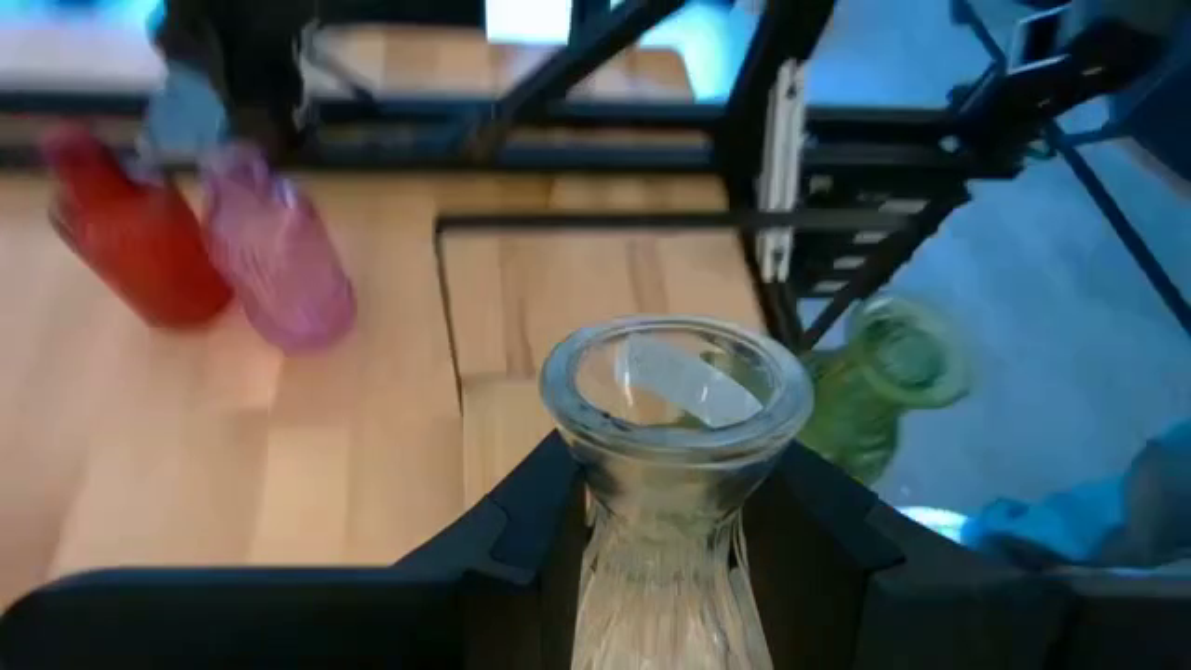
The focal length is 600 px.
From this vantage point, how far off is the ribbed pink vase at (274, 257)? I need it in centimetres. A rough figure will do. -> 33
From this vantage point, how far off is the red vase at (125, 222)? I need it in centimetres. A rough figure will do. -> 31
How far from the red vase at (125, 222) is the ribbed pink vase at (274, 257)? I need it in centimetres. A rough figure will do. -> 7
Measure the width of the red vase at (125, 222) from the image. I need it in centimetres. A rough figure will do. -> 6
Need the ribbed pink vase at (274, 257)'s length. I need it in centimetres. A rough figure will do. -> 13
